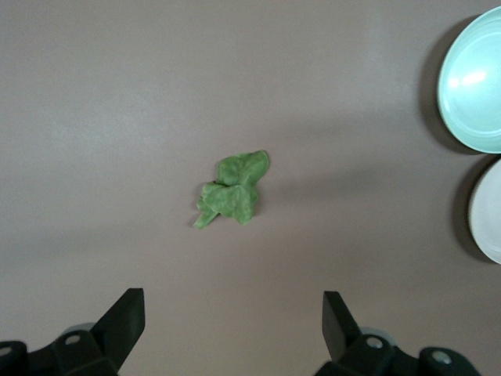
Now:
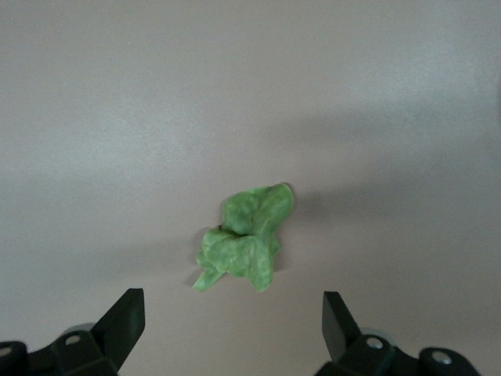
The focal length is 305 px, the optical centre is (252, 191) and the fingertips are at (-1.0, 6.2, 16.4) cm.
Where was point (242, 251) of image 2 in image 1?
[231, 196]
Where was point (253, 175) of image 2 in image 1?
[239, 143]
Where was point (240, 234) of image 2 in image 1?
[229, 185]
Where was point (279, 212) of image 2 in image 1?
[257, 169]
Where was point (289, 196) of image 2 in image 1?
[265, 159]
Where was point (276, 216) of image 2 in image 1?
[255, 172]
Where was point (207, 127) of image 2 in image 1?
[206, 107]
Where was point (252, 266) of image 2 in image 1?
[237, 208]
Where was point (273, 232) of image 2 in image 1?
[253, 186]
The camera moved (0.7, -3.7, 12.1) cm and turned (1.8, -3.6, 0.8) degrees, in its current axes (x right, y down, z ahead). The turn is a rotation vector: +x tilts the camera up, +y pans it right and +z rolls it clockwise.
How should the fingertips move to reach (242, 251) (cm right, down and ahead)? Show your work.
Match in image 1: (231, 196)
Lens distortion: small
Without the rotation = (231, 196) rotated by (-1.8, 3.6, -0.8) degrees = (250, 206)
Shift in y = 206 − 251 = -45 px
Pixels from centre = 206 − 191 = 15 px
Depth = (focal length × move down − pixels from centre × move ahead) ÷ shift = (305 × (-3.7) − 15 × 12.1) ÷ (-45) = (-1128.5 − 181.5) ÷ (-45) = -1310 ÷ (-45) = 29.1 cm
Right of the camera = (x − centre x) × depth ÷ focal length = (242 − 252) × 29.1 ÷ 305 = -1.0 cm
Down from the camera = (y − centre y) × depth ÷ focal length = (251 − 191) × 29.1 ÷ 305 = 5.7 cm
Offset = (right, down, depth) − fingertips = (-1.0, 5.7, 29.1) − (-1.0, 6.2, 16.4) = (0.0, -0.5, 12.7) cm
Would closing now pinch that exact spot? no
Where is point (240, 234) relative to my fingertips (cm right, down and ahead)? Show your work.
Match in image 1: (229, 185)
Lens distortion: small
Without the rotation = (229, 185) rotated by (-1.8, 3.6, -0.8) degrees = (248, 195)
Shift in y = 195 − 234 = -39 px
Pixels from centre = 195 − 191 = 4 px
Depth = (focal length × move down − pixels from centre × move ahead) ÷ shift = (305 × (-3.7) − 4 × 12.1) ÷ (-39) = (-1128.5 − 48.4) ÷ (-39) = -1176.9 ÷ (-39) = 30.2 cm
Right of the camera = (x − centre x) × depth ÷ focal length = (240 − 252) × 30.2 ÷ 305 = -1.2 cm
Down from the camera = (y − centre y) × depth ÷ focal length = (234 − 191) × 30.2 ÷ 305 = 4.3 cm
Offset = (right, down, depth) − fingertips = (-1.2, 4.3, 30.2) − (-1.0, 6.2, 16.4) = (-0.2, -1.9, 13.8) cm
Would closing now pinch that exact spot? no
